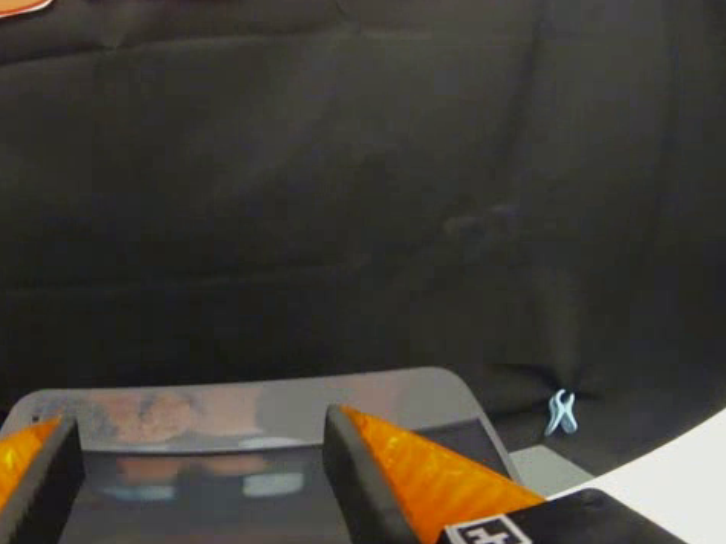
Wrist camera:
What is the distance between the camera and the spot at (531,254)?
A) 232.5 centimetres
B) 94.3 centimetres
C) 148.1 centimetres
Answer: B
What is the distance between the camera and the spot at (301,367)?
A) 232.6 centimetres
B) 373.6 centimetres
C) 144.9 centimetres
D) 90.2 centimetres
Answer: D
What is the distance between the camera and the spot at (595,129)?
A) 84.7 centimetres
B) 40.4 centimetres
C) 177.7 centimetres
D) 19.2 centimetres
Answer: A
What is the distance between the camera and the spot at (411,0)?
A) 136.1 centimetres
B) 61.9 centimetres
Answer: B
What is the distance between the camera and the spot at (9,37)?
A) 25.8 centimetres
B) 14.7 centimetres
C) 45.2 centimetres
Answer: C
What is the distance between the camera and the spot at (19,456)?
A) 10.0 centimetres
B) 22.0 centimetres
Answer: A
